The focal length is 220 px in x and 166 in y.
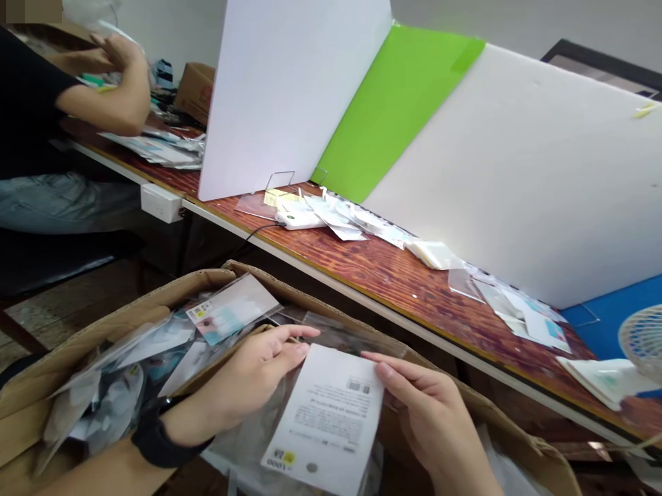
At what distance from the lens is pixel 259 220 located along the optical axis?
496 mm

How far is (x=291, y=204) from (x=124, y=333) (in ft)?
1.720

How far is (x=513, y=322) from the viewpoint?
0.607 metres

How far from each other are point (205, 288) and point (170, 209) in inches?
10.15

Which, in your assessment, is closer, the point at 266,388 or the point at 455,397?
the point at 266,388

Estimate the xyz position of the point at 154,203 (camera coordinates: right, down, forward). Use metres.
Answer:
(-0.392, -0.133, 0.437)

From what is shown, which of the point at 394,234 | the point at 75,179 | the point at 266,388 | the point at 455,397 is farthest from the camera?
the point at 394,234

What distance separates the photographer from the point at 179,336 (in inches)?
12.15

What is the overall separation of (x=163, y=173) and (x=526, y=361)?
3.169ft

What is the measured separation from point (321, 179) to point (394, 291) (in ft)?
2.292

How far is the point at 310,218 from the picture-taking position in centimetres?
55.6

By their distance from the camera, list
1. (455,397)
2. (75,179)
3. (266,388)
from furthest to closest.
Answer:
(75,179)
(455,397)
(266,388)

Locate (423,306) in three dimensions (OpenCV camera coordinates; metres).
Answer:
(0.195, 0.168, 0.492)

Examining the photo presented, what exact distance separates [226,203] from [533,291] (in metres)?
1.082

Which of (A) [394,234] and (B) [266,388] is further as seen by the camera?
(A) [394,234]

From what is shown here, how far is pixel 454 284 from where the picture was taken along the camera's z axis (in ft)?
2.177

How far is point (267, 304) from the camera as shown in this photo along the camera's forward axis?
35.1 cm

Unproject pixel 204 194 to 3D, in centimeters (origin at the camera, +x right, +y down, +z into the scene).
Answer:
(-26.9, -15.1, 43.0)

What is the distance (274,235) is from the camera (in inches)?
18.52

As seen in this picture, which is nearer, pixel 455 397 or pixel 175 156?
pixel 455 397

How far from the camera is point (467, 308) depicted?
0.578m

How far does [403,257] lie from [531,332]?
383 millimetres

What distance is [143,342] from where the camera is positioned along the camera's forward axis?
298 millimetres
